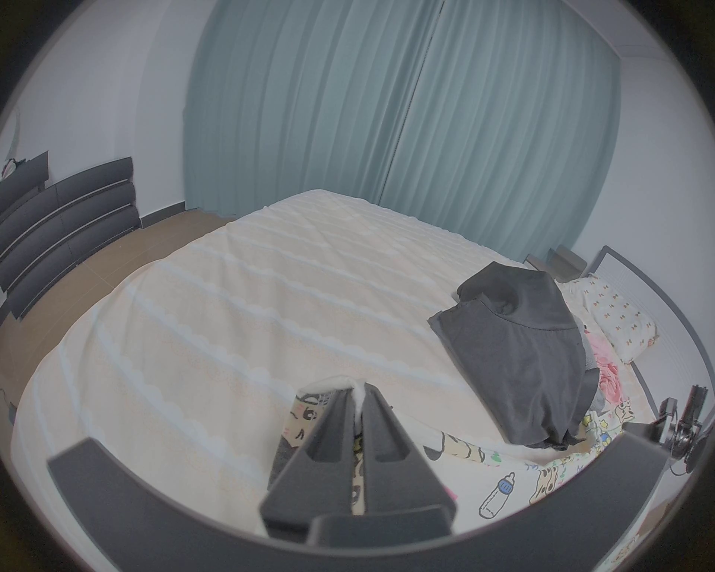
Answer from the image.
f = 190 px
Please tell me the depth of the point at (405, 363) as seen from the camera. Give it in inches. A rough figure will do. ~9 inches.
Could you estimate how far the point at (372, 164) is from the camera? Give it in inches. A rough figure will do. ~42 inches.
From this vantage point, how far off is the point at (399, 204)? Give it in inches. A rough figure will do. ~46 inches.
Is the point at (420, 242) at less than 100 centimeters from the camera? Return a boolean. True
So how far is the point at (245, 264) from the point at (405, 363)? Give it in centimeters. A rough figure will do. ~29 centimeters.
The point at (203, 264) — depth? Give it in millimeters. ~272 millimeters.
